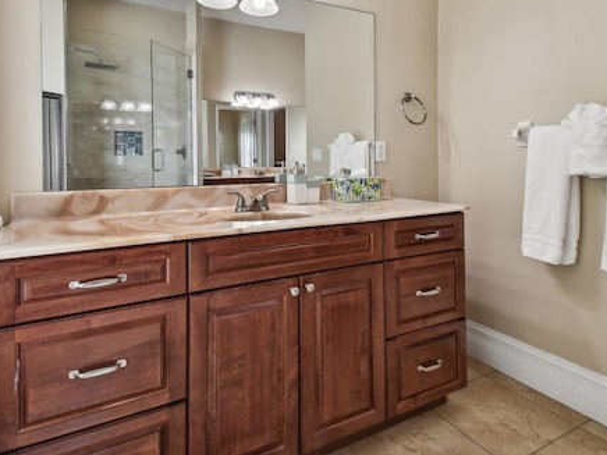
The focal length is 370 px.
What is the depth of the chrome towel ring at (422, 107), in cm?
225.0
